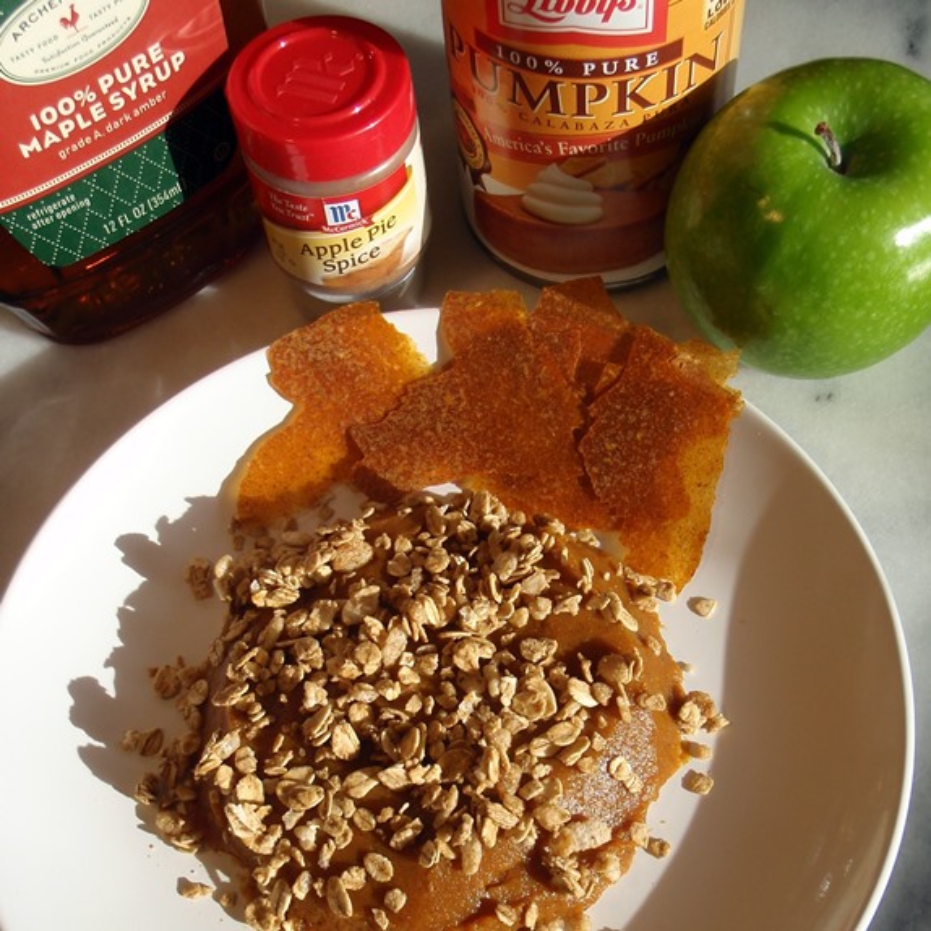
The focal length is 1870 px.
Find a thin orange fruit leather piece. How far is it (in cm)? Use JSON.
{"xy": [660, 453], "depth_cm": 48.9}
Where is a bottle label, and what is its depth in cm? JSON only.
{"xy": [349, 231], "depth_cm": 48.4}
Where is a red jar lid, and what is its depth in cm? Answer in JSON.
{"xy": [321, 99], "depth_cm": 46.5}
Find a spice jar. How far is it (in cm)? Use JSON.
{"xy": [334, 153], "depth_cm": 46.1}
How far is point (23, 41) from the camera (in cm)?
45.6
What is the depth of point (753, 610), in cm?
48.2
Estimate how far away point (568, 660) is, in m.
0.45
